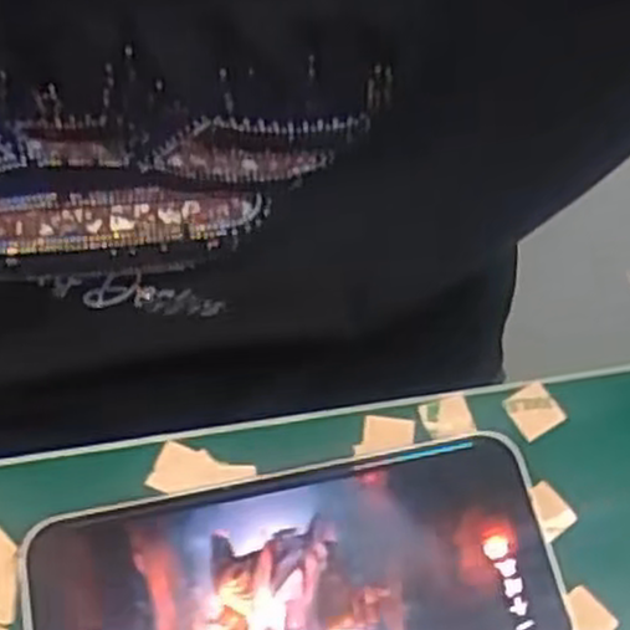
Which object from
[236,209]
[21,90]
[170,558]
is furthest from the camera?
[236,209]

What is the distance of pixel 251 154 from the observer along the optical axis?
0.871ft

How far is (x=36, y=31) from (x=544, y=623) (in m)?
0.200

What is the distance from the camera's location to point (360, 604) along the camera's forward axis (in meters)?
0.261

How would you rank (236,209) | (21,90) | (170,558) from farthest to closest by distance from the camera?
(236,209) > (170,558) > (21,90)

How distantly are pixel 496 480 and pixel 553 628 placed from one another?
4.4 centimetres

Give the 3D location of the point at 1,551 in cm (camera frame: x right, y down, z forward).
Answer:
(-8.8, 6.7, 26.9)

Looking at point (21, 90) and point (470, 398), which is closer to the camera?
point (21, 90)

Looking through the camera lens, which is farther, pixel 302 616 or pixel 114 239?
pixel 114 239

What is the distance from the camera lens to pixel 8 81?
0.237m

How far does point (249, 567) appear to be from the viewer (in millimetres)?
265

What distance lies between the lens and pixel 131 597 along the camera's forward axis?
0.851 ft

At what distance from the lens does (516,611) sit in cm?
26.1

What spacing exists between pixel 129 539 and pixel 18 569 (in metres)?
0.032

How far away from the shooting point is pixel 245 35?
0.220m

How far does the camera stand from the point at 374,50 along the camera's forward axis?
223 mm

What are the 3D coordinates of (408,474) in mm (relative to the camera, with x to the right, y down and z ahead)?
(27, 47, 279)

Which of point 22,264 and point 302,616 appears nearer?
point 302,616

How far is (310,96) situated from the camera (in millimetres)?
235

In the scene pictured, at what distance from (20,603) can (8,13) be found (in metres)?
0.153

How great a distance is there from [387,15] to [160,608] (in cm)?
16.3

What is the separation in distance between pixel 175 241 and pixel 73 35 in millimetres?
86

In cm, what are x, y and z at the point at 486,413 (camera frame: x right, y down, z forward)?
(5.4, 3.1, 30.1)
